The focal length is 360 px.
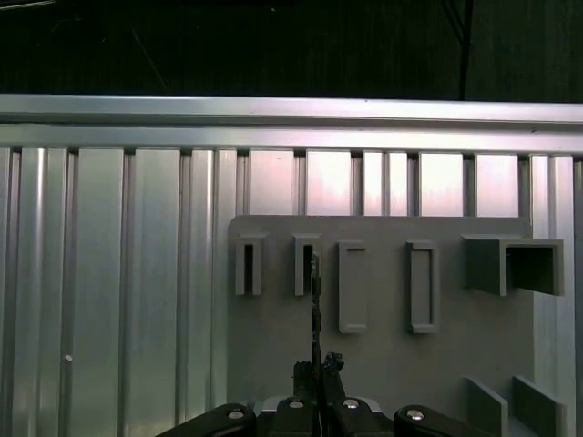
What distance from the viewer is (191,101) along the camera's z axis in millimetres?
249

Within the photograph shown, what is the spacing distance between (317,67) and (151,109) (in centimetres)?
91.3

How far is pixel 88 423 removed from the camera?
9.54 inches

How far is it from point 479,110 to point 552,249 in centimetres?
10.6

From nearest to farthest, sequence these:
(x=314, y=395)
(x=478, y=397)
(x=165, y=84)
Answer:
(x=314, y=395) → (x=478, y=397) → (x=165, y=84)

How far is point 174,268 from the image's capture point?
24.6 centimetres

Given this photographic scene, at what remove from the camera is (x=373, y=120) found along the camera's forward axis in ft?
0.824

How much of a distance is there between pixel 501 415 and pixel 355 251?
0.404 ft

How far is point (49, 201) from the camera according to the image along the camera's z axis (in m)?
0.246

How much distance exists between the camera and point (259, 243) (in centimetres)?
22.3

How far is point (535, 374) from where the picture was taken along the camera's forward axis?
0.809 ft

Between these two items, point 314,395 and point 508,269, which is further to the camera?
point 508,269

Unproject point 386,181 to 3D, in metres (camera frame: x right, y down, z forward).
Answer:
(0.067, -0.029, 0.252)

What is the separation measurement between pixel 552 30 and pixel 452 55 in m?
0.333

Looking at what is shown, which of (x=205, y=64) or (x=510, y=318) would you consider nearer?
(x=510, y=318)

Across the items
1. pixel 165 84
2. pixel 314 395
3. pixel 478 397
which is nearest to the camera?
pixel 314 395

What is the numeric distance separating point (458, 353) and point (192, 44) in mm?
1097

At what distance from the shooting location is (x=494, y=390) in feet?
0.789

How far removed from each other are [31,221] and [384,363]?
0.847 ft

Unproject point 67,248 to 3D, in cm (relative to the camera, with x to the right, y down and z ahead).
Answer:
(-15.2, 1.8, 24.5)

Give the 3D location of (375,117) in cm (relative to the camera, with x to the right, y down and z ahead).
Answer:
(5.9, -7.3, 25.0)

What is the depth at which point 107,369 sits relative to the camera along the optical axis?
0.243 meters

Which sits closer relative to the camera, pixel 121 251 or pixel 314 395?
pixel 314 395
